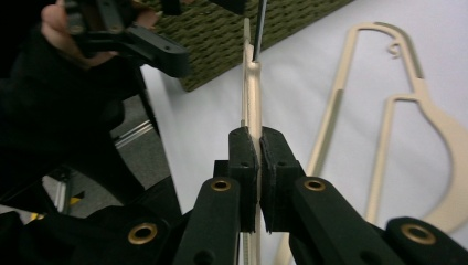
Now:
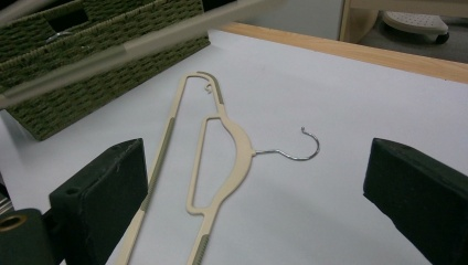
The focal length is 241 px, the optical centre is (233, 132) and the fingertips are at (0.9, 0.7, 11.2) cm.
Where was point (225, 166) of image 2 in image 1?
[430, 183]
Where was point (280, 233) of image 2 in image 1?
out of view
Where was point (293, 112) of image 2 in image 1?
out of view
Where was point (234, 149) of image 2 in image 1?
[446, 159]
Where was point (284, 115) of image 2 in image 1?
out of view
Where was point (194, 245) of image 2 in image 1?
out of view
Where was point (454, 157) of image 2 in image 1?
out of view
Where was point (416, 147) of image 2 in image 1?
out of view
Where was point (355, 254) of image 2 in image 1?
out of view
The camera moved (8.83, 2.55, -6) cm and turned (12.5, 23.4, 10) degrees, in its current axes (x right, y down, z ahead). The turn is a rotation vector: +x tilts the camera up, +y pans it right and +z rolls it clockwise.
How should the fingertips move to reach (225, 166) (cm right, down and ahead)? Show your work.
In image 1: (430, 183)
Lens distortion: small
Without the rotation = (430, 183) rotated by (-12.5, -23.4, -10) degrees = (316, 202)
Parallax in x = 316 - 225 = 91 px
Pixels from centre = 316 - 233 = 83 px
Depth = (focal length × move right - pixels from centre × move ahead) / parallax = (241 × 8.83 - 83 × (-6)) / 91 = (2128.03 - (-498)) / 91 = 2626.03 / 91 = 28.9 cm
Right of the camera = (x - centre x) × depth / focal length = (225 - 233) × 28.9 / 241 = -1.0 cm
Down from the camera = (y - centre y) × depth / focal length = (166 - 132) × 28.9 / 241 = 4.1 cm
From the fingertips = (right, down, depth) - fingertips = (-1.0, 4.1, 28.9) - (0.9, 0.7, 11.2) = (-1.9, 3.4, 17.7) cm
Would the fingertips close on that exact spot? no
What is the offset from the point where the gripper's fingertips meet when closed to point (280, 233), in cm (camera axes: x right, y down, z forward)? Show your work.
In image 1: out of view, so can't triangulate
Depth ≈ 21.9 cm
Right of the camera = (x - centre x) × depth / focal length = (280 - 233) × 21.9 / 241 = 4.3 cm
Down from the camera = (y - centre y) × depth / focal length = (233 - 132) × 21.9 / 241 = 9.2 cm
From the fingertips = (right, down, depth) - fingertips = (4.3, 9.2, 21.9) - (0.9, 0.7, 11.2) = (3.4, 8.5, 10.7) cm
Would the fingertips close on that exact spot? no
